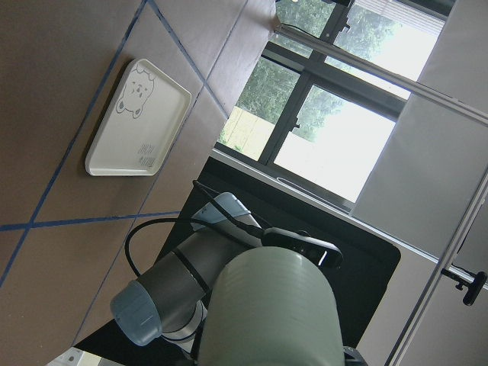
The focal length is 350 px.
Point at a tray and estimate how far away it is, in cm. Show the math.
Location: (141, 122)
Endpoints: (117, 175), (163, 73)
Size in pixels = √((163 - 117)² + (175 - 73)²) = 112 px
Real size ≈ 22.0 cm
Distance from the camera = focal length · real size / size in pixels = 350 · 22.0 / 112 = 68.8 cm
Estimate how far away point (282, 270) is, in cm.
16.1
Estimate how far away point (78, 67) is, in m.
0.477
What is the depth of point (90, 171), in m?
0.607
